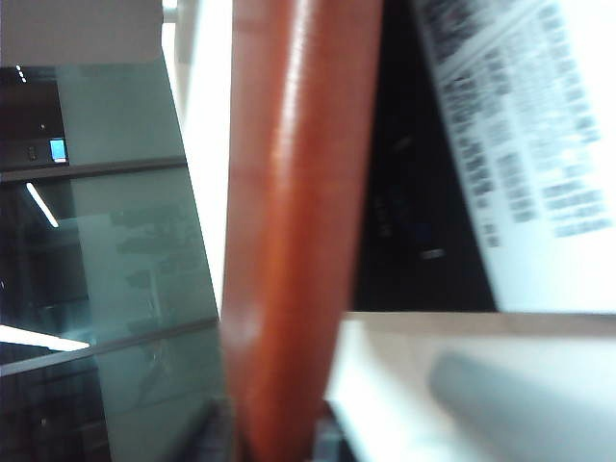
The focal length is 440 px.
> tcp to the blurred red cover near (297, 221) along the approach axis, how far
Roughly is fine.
20 millimetres.
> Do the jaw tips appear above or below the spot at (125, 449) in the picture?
Above.
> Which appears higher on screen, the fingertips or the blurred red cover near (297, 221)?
The blurred red cover near (297, 221).
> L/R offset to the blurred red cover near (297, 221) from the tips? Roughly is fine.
Right: 5 millimetres.
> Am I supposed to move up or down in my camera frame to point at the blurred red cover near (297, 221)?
Up.
